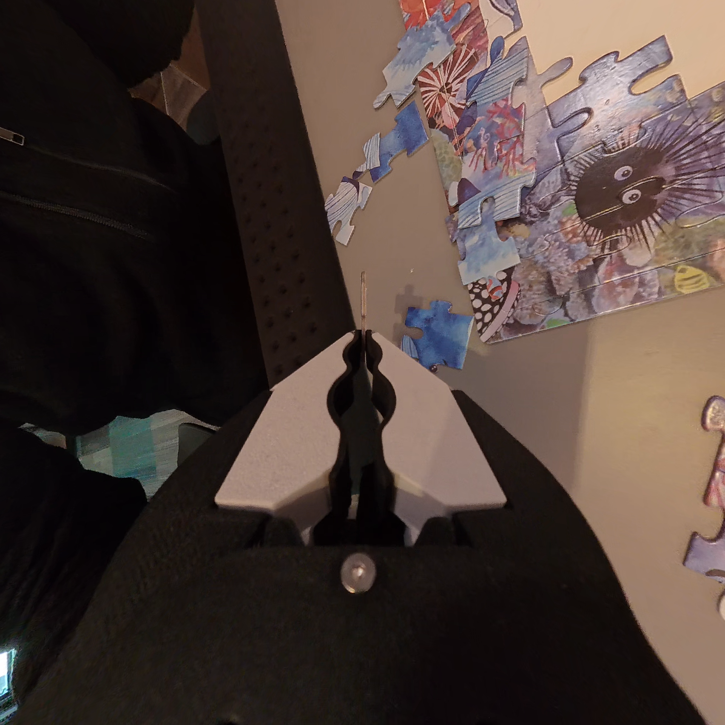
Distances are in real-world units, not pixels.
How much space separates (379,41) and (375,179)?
0.10 metres

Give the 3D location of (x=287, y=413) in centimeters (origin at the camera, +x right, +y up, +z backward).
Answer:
(-2.1, -1.4, -8.6)

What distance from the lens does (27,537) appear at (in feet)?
0.59

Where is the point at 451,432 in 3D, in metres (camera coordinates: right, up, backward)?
(0.024, -0.019, -0.081)

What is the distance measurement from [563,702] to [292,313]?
9.78 inches

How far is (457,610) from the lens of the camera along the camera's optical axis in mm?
45

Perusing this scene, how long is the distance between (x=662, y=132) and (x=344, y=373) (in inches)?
7.30

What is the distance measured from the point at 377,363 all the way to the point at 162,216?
262 mm

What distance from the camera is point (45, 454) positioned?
255mm

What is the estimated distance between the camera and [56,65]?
23.0cm

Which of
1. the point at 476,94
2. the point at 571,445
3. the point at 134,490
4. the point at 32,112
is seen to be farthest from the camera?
the point at 134,490

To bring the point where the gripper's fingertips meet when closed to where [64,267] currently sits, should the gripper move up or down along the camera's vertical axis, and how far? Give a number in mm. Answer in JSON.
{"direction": "up", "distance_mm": 55}

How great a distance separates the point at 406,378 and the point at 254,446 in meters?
0.05

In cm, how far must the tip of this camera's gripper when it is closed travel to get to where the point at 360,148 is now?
17.7

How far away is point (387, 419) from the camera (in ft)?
0.34

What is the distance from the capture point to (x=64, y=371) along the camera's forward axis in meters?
0.23

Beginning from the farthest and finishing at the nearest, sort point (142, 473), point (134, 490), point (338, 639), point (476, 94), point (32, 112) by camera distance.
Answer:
point (142, 473)
point (134, 490)
point (32, 112)
point (476, 94)
point (338, 639)

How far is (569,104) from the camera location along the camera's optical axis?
0.527ft

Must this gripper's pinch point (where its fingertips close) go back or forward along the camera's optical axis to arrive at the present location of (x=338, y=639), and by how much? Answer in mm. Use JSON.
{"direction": "back", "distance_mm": 110}

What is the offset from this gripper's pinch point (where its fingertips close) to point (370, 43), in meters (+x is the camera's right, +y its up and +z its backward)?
(0.005, 0.231, -0.082)

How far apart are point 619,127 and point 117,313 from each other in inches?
13.84

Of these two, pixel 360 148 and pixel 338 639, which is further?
pixel 360 148

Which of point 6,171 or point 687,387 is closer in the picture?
point 687,387

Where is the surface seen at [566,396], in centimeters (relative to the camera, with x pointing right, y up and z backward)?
(11.0, -1.8, -16.3)

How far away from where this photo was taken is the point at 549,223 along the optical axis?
0.17 m

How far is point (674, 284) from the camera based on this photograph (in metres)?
0.14

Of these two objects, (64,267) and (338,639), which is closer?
(338,639)
